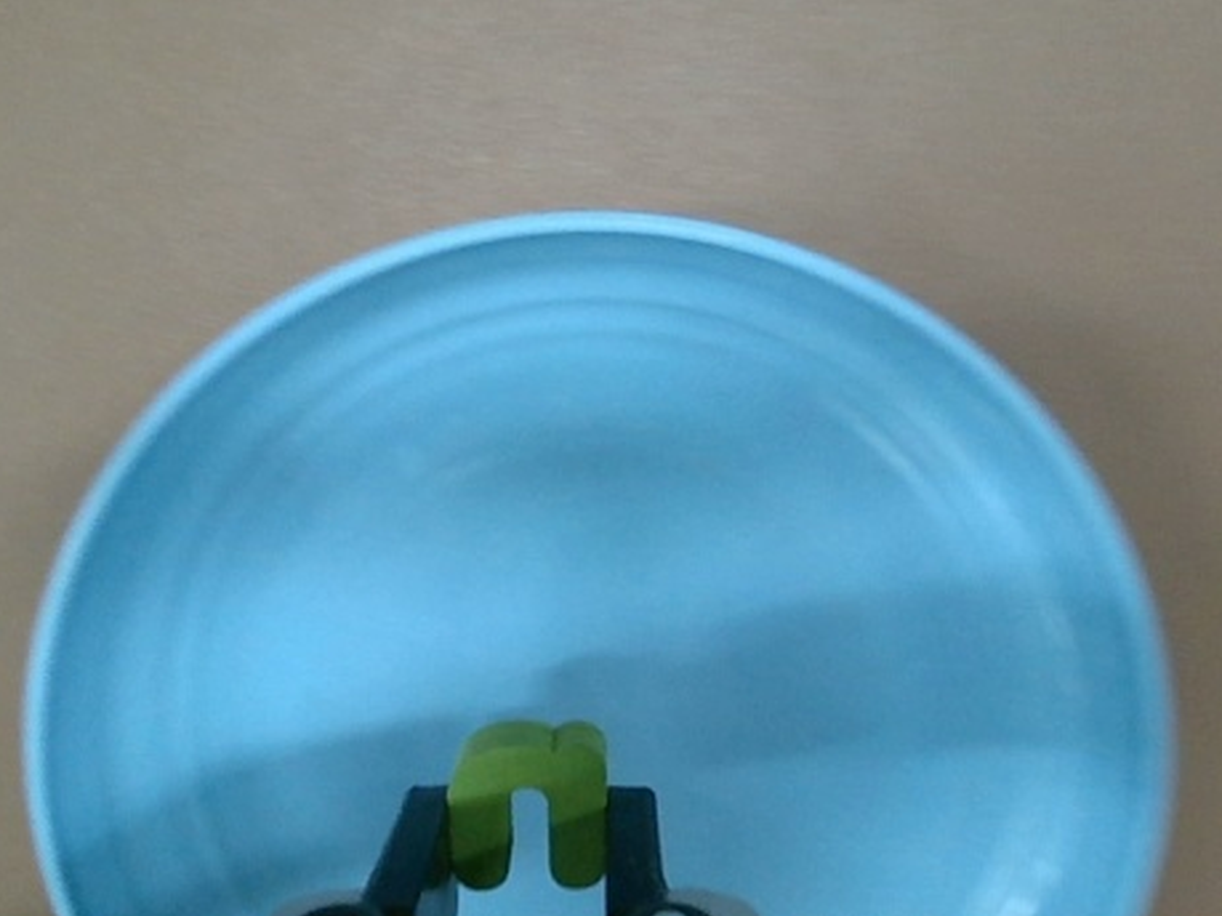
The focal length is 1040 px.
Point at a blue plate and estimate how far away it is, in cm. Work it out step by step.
Position in the image: (650, 477)
Endpoints: (62, 550), (1161, 661)
Apparent size = sqrt((1161 - 62)^2 + (661 - 550)^2) = 1105 px
Physical size ≈ 18.6 cm
Depth = focal length * physical size / apparent size = 1040 * 18.6 / 1105 = 17.5 cm
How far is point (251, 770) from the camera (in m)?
0.20
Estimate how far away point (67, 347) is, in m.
0.19
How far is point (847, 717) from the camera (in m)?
0.19
